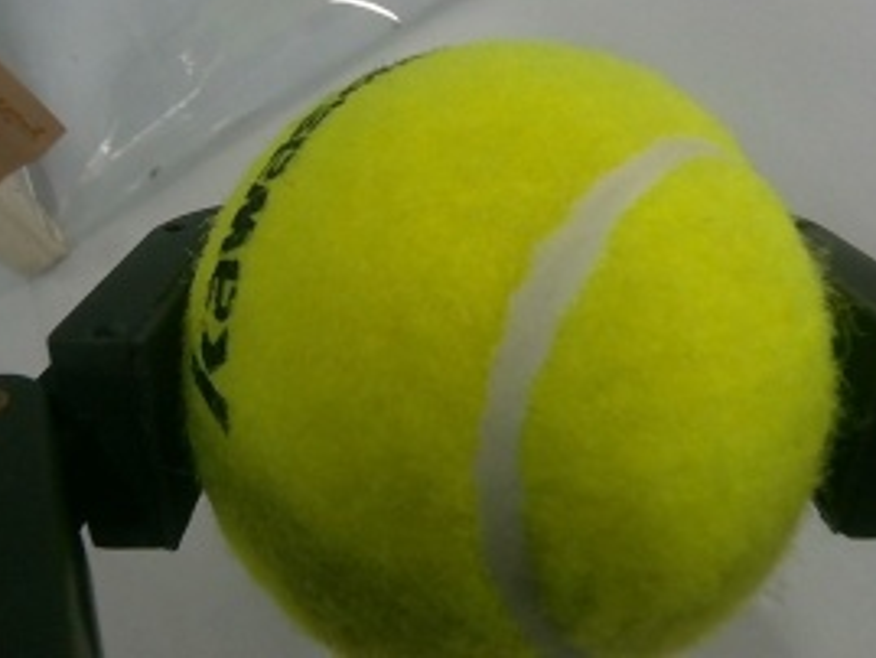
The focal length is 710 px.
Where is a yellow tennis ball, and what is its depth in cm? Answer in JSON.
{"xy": [509, 337], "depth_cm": 5.4}
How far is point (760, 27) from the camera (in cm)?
15.7
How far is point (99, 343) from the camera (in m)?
0.07
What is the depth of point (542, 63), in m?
0.07
